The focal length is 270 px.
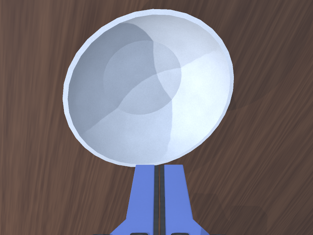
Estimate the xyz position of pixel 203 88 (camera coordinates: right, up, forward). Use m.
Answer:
(0.038, 0.023, 0.214)

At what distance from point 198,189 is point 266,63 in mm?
157

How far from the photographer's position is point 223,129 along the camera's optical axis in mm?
267

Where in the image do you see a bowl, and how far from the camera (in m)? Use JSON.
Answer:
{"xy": [148, 87], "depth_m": 0.216}

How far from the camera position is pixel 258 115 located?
268 millimetres

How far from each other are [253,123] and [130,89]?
13.7 cm

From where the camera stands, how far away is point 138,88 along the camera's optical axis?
21.4 cm

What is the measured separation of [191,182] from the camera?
297 millimetres

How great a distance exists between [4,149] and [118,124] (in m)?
0.10

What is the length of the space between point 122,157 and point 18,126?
0.283 feet

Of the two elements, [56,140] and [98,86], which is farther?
[56,140]

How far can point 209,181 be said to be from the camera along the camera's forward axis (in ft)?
1.00

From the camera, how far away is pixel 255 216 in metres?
0.37

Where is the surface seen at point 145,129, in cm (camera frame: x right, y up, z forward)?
(-0.9, -1.0, 22.7)

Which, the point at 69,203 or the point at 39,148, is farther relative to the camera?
the point at 69,203

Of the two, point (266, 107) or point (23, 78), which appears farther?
point (266, 107)

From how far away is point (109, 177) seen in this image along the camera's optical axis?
0.861 feet

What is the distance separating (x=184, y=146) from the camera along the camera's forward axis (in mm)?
219
